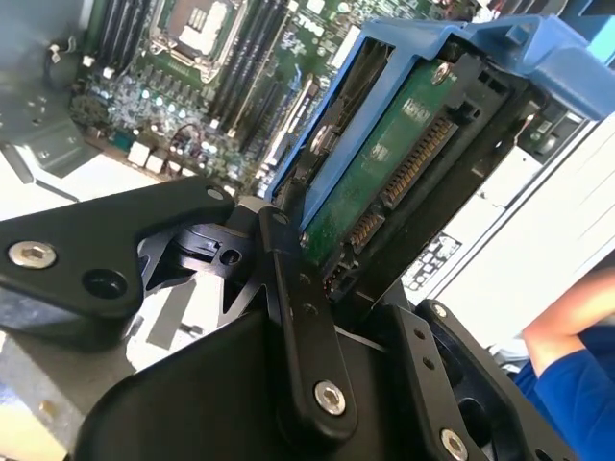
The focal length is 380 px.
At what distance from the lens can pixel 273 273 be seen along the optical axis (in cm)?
9.2

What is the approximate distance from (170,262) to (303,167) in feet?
0.242

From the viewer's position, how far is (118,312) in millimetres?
65

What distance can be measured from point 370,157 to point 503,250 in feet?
1.640

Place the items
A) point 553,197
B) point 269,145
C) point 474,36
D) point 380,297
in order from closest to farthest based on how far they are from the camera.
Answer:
1. point 474,36
2. point 380,297
3. point 269,145
4. point 553,197

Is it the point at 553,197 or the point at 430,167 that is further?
the point at 553,197

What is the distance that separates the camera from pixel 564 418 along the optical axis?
715mm

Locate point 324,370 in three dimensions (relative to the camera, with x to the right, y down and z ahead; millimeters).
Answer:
(3, 27, 71)

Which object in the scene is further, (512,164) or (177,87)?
(177,87)

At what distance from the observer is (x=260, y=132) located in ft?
1.399

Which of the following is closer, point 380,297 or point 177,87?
point 380,297

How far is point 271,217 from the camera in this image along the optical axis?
11.6 centimetres

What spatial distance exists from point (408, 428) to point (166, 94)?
0.418 metres

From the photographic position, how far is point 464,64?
8.8 cm

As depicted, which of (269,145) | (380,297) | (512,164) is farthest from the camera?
(269,145)

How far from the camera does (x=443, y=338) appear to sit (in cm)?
11.3

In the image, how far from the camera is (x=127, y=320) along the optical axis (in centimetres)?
6.6

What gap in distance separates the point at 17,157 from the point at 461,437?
1.188ft

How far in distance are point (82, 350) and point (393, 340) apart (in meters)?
0.070

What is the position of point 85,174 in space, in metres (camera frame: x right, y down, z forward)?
(-0.207, -0.051, 0.354)

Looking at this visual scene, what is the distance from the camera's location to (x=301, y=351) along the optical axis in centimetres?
7.2

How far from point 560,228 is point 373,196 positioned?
0.532 meters

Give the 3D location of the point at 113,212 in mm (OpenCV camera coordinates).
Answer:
(-43, -4, 84)
